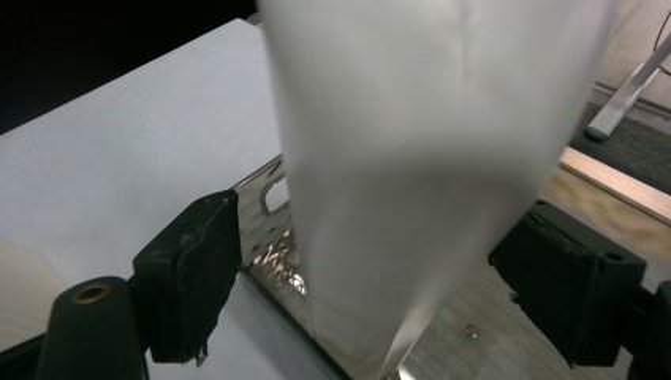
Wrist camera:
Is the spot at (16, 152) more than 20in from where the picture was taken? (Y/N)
N
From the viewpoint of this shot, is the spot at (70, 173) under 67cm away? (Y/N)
Y
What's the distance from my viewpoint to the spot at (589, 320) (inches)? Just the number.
2.7
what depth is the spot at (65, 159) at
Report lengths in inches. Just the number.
11.4
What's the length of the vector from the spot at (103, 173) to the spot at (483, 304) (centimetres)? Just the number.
30.2
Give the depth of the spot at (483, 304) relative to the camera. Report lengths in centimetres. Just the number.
21.1
